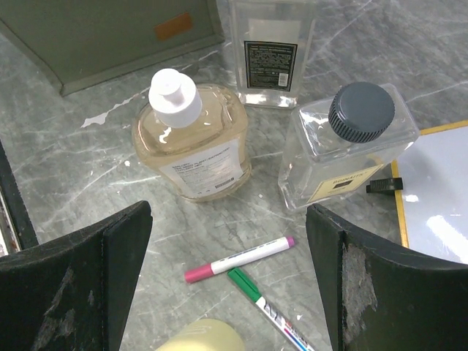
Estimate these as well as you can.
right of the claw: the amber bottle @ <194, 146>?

no

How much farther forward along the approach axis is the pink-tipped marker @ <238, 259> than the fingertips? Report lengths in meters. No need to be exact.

0.04 m

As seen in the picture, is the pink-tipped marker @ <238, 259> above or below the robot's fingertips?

below

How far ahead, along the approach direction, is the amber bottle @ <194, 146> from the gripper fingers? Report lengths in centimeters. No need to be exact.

6 cm

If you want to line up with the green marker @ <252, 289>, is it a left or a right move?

right

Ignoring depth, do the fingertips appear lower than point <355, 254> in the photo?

no

